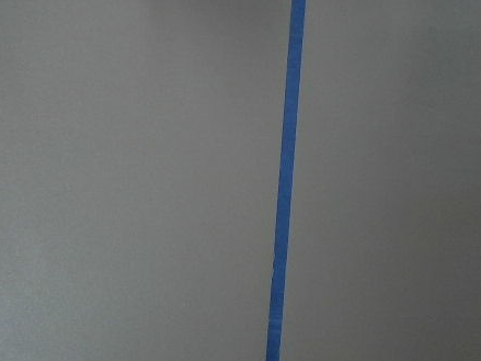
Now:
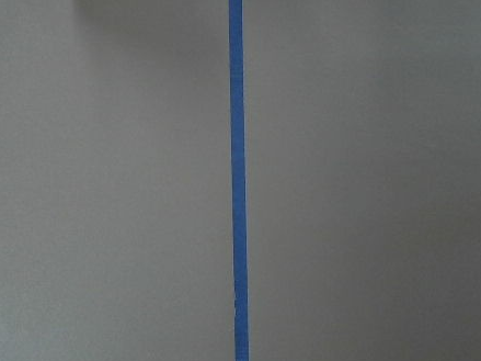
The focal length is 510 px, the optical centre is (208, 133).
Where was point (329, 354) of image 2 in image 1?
[361, 322]
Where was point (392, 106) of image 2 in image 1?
[453, 80]
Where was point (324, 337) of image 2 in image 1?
[359, 305]
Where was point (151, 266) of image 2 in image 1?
[193, 218]
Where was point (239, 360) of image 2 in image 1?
[271, 319]
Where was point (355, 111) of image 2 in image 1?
[414, 81]
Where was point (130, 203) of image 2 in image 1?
[177, 155]
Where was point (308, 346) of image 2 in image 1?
[341, 311]
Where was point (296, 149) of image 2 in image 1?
[349, 115]
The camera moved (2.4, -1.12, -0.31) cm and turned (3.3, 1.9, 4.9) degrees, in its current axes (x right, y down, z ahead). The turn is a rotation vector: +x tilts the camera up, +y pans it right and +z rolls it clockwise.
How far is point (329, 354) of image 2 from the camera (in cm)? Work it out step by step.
In image 1: (361, 322)
Lens distortion: small
Corrected for the turn = (361, 322) rotated by (-3.3, -1.9, -4.9) degrees = (363, 341)
Shift in x = 363 − 329 = 34 px
Pixels from centre = 363 − 208 = 155 px
Depth = (focal length × move right − pixels from centre × move ahead) ÷ shift = (510 × 2.4 − 155 × (-0.31)) ÷ 34 = (1224 − (-48.05)) ÷ 34 = 1272.05 ÷ 34 = 37.4 cm
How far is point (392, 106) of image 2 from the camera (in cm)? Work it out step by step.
In image 1: (453, 80)
Lens distortion: small
Corrected for the turn = (453, 80) rotated by (-3.3, -1.9, -4.9) degrees = (427, 91)
Shift in x = 427 − 392 = 35 px
Pixels from centre = 427 − 208 = 219 px
Depth = (focal length × move right − pixels from centre × move ahead) ÷ shift = (510 × 2.4 − 219 × (-0.31)) ÷ 35 = (1224 − (-67.89)) ÷ 35 = 1291.89 ÷ 35 = 36.9 cm
